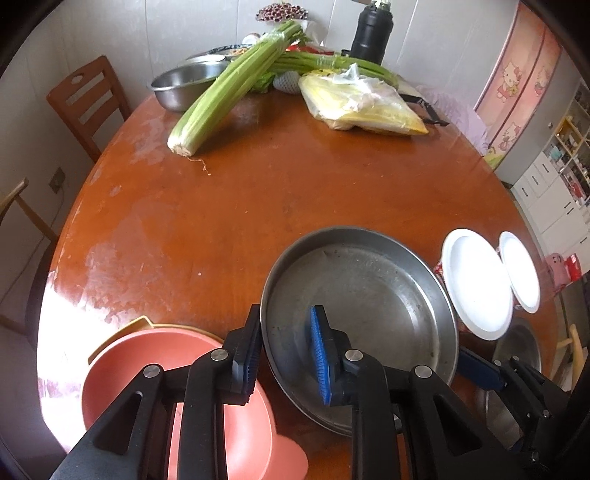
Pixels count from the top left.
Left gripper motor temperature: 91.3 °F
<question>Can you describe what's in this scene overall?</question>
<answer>A glossy reddish-brown wooden table holds a large round metal pan, a pink bowl or colander, some white round containers, a bunch of celery and a bagged yellow item. Black gripper arms reach in from the bottom edge. Wooden chairs stand to the left, and white drawers and a pink curtain are visible in the background on the right.</answer>
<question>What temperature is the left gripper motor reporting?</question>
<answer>91.3 °F</answer>
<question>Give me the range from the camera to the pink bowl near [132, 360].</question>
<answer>About 12.1 centimeters.</answer>
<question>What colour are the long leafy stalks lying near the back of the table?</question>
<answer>They are green, fading to a paler green at the cut end.</answer>
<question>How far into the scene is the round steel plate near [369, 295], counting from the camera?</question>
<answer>The camera is 15.0 centimeters from the round steel plate near [369, 295].</answer>
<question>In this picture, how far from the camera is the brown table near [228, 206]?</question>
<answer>22.1 centimeters or so.</answer>
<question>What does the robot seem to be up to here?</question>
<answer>It seems to be working with kitchenware and food on a table, perhaps handling the dishes or preparing vegetables.</answer>
